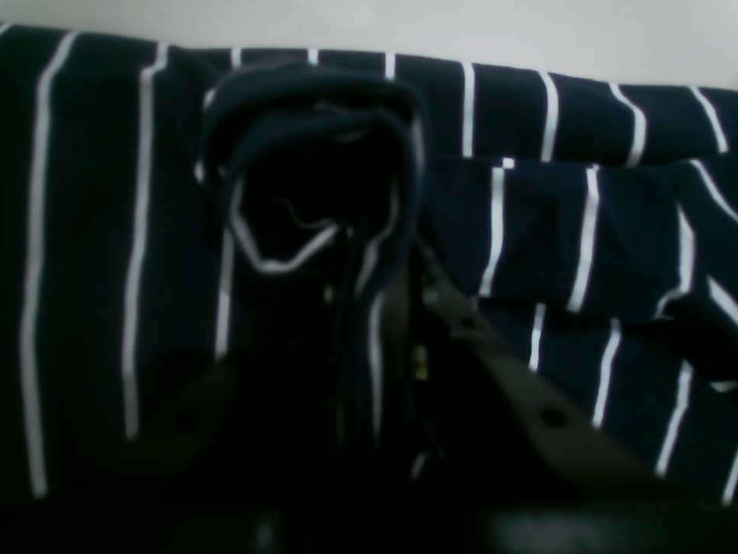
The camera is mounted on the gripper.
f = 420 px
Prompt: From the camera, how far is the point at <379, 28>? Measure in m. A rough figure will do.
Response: Looks like 0.17 m.

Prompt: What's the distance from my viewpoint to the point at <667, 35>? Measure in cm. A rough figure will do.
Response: 17 cm.

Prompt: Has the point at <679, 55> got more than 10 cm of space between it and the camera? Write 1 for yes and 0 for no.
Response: 1

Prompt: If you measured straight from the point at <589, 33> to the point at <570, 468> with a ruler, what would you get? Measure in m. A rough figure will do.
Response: Roughly 0.18 m.

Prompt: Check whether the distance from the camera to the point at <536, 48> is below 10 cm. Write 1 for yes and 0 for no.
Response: 0

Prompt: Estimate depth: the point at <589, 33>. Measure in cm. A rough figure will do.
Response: It's 17 cm away.

